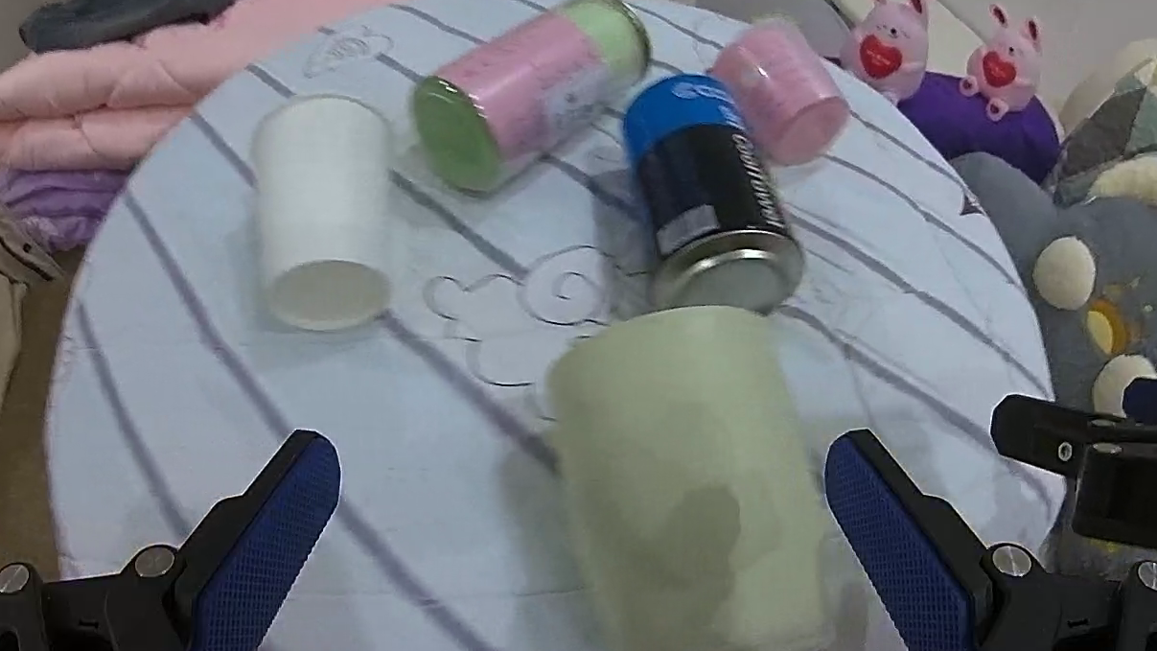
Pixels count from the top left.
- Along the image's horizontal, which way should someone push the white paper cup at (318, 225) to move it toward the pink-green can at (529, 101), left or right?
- right
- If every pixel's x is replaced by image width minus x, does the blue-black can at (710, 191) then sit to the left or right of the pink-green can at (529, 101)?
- left
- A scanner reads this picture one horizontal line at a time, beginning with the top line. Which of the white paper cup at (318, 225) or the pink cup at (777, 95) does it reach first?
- the pink cup
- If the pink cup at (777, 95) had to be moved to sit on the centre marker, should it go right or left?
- left
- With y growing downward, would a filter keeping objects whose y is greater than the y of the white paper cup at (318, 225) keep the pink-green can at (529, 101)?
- no
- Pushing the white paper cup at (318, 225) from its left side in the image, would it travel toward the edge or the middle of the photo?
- the middle
